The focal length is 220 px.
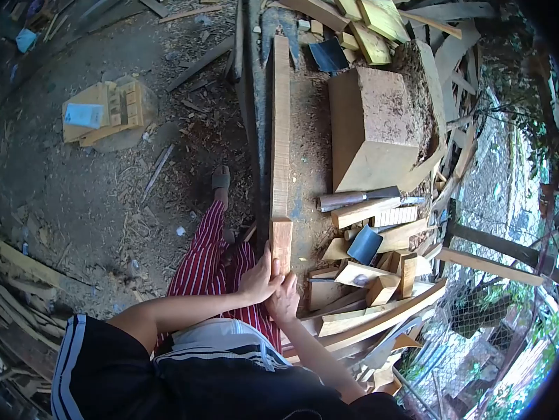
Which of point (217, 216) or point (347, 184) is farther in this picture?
point (217, 216)

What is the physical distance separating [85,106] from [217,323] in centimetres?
85.5

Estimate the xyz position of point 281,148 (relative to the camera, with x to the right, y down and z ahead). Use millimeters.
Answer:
(7, -143, 490)

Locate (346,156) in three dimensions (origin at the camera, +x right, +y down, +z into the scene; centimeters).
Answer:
(16.0, -12.6, 47.9)

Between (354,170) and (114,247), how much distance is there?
1.34 m

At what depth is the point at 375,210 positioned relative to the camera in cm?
56.6

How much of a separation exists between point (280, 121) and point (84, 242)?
55.54 inches

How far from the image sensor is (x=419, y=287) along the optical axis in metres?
0.61

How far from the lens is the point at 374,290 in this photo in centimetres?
54.9

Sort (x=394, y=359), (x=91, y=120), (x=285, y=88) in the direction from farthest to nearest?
(x=394, y=359), (x=91, y=120), (x=285, y=88)

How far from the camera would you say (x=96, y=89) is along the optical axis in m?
0.48

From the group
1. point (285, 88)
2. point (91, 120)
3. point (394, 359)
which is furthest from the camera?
point (394, 359)

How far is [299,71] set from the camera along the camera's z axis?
48.2 cm

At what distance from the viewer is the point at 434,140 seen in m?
0.46

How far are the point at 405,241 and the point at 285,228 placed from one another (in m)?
0.45

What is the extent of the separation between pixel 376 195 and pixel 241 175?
73.7cm

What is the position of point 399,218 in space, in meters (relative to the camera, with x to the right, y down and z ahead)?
(0.394, 0.026, 0.628)

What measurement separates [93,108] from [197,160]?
0.61 metres

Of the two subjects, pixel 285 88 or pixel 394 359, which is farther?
pixel 394 359

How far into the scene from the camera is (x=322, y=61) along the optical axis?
488 millimetres

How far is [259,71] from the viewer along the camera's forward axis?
46.1 cm

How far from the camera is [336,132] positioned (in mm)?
511
